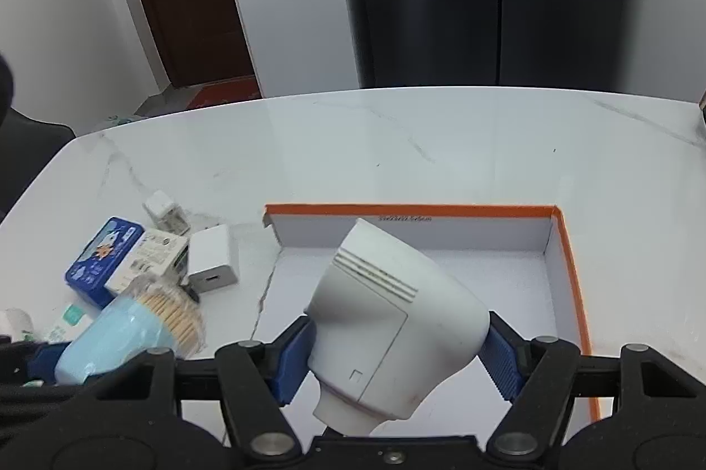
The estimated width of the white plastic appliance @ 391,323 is 4.6 cm.
